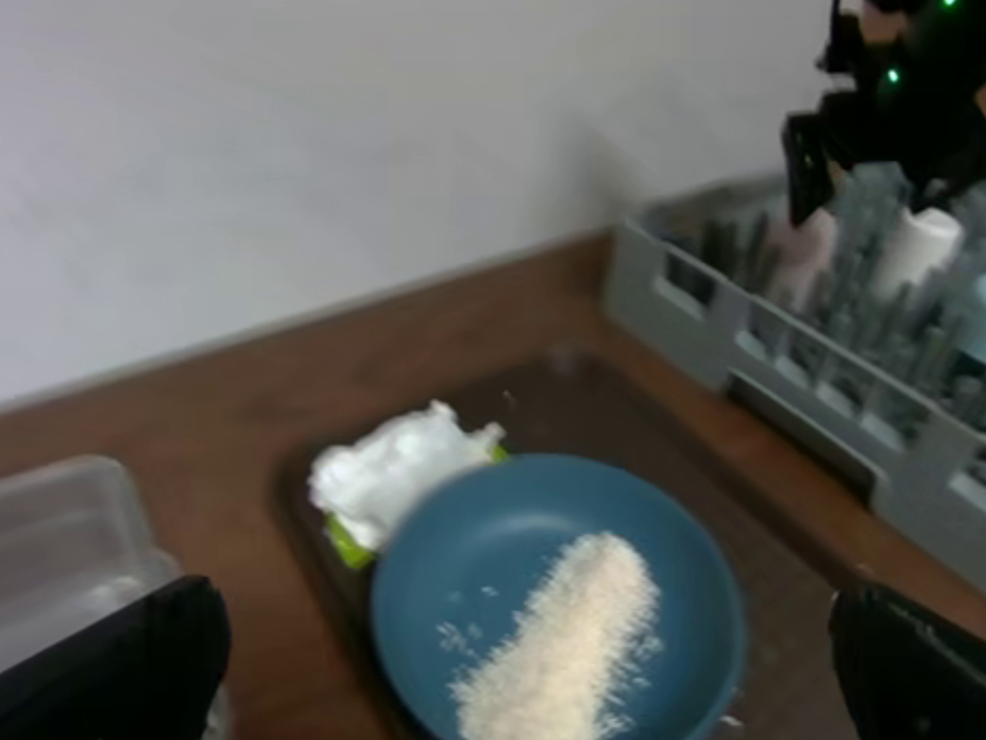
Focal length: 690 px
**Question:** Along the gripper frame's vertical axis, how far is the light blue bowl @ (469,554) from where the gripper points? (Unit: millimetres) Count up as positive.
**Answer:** -224

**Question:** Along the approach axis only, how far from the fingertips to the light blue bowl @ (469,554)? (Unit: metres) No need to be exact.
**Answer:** 0.27

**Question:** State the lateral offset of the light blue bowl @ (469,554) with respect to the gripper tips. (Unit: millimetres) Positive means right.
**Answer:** -38

